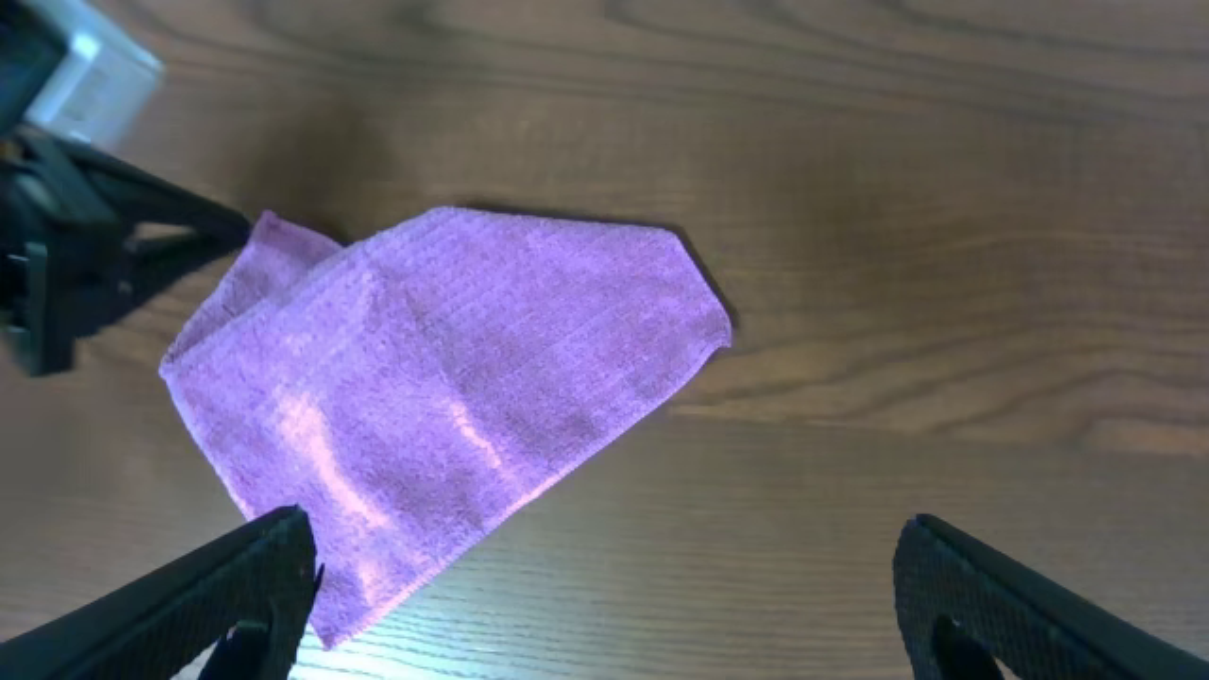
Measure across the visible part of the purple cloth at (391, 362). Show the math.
Actual size ~ 24.1 cm
Endpoints: (228, 488), (574, 223)
Apparent size = sqrt((574 - 228)**2 + (488 - 223)**2) = 436 px
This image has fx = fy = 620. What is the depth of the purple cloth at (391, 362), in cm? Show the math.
Distance = focal length * actual size / apparent size = 620 * 24.1 / 436 = 34.3 cm
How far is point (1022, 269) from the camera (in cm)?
34.8
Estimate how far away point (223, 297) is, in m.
0.352
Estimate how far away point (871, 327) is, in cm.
34.5
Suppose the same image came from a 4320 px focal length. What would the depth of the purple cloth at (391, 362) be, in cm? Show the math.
Distance = focal length * actual size / apparent size = 4320 * 24.1 / 436 = 238.8 cm
